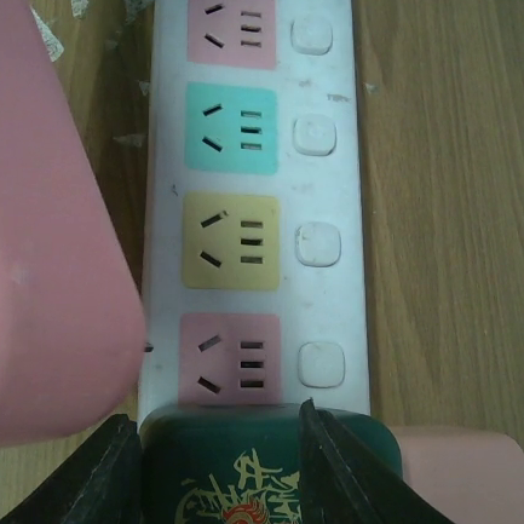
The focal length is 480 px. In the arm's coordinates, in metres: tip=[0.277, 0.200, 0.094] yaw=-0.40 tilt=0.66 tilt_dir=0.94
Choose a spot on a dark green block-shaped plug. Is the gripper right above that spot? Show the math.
Dark green block-shaped plug: pixel (224, 468)
Spot straight below the gripper: (220, 439)
Offset right in the image ≈ 0.000 m
Offset up in the image ≈ -0.005 m
Image right, in the arm's axes = (cos(yaw), sin(yaw)) = (cos(-0.40), sin(-0.40)) = (0.921, -0.389)
Image up, in the arm's axes = (-sin(yaw), cos(yaw)) = (0.389, 0.921)
Move = offset right * image right + offset up * image up = 0.000 * (0.921, -0.389) + (-0.005) * (0.389, 0.921) = (-0.002, -0.005) m
Goal = tip + move = (0.277, 0.200) + (-0.002, -0.005) = (0.275, 0.195) m
Length of the move = sqrt((-0.002)^2 + (-0.005)^2) = 0.005 m
Lined up (within 0.02 m)? 0.005 < 0.02, so yes
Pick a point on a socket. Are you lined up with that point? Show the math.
Socket: pixel (247, 257)
Spot straight below the gripper: (220, 439)
Offset right in the image ≈ 0.020 m
Offset up in the image ≈ 0.051 m
Image right, in the arm's axes = (cos(yaw), sin(yaw)) = (cos(-0.40), sin(-0.40)) = (0.921, -0.389)
Image up, in the arm's axes = (-sin(yaw), cos(yaw)) = (0.389, 0.921)
Move = offset right * image right + offset up * image up = 0.020 * (0.921, -0.389) + 0.051 * (0.389, 0.921) = (0.038, 0.039) m
Goal = tip + move = (0.277, 0.200) + (0.038, 0.039) = (0.315, 0.239) m
Length of the move = sqrt(0.038^2 + 0.039^2) = 0.054 m
Lined up (within 0.02 m)? 0.054 >= 0.02, so no
